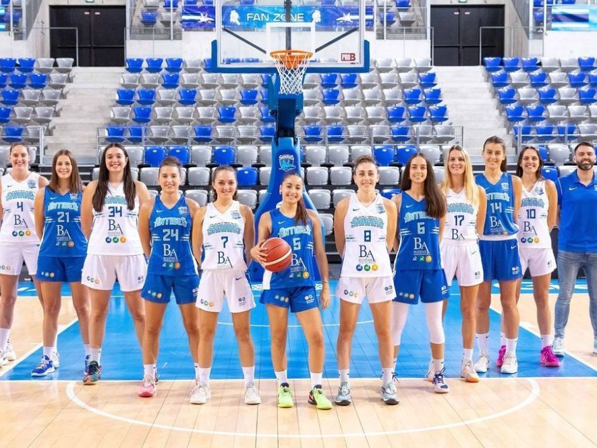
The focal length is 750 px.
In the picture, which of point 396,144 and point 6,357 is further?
point 396,144

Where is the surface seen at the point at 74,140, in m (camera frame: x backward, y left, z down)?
(-16.06, 4.83, -1.80)

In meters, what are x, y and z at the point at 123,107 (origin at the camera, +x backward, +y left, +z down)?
(-16.08, 3.76, -2.51)

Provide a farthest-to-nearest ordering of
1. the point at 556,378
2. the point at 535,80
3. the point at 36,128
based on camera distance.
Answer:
the point at 535,80
the point at 36,128
the point at 556,378

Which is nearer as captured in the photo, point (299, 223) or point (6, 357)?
point (299, 223)

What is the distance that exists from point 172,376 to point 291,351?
127 cm

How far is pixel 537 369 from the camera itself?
603cm

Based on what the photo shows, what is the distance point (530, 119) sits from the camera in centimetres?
1628

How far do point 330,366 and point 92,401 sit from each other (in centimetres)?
197

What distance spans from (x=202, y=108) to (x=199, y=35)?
13.4ft

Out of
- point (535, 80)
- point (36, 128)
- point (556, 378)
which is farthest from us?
point (535, 80)

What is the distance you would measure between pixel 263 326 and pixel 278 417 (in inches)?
122

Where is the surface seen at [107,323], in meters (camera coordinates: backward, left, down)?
(-7.99, 2.04, 1.07)

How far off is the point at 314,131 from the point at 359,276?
9.72 m

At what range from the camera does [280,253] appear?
468 cm

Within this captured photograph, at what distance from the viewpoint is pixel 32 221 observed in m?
6.06

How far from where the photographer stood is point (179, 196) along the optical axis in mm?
5265

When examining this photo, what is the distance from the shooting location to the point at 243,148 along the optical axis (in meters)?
13.7

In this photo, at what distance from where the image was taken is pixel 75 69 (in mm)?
18732

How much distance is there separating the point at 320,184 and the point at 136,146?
3702 mm

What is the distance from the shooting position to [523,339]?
282 inches

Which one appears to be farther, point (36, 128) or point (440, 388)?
point (36, 128)

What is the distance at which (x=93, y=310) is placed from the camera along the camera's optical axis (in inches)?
216
